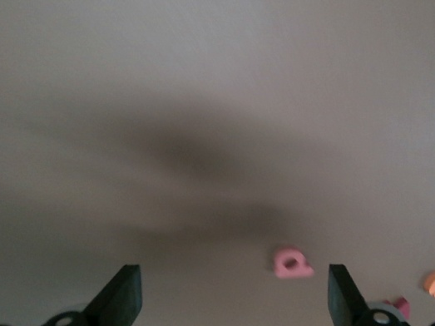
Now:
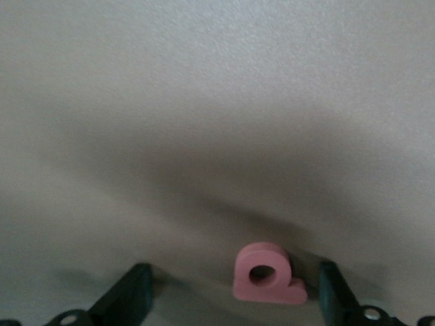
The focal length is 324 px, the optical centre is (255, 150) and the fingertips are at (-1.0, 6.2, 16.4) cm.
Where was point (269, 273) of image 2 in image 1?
[292, 262]
